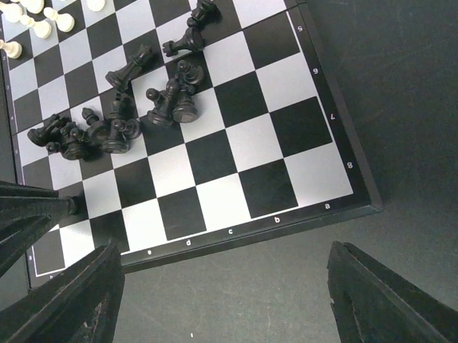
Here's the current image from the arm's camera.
Q1. Along the approach vector, what's the offset from the TCP to the black pawn at pixel column 191, row 41 in cm?
A1. 15.5

Q2. Checking alignment with the black pawn at pixel column 191, row 41: does the arm go left or right?
A2. left

Q3. I need the distance from the fingertips to the board at pixel column 270, row 163. Give it in cm.
A3. 11.4

Q4. From what the wrist cam shows, up or down to be dead-on the black pawn at pixel column 191, row 41?
A4. up

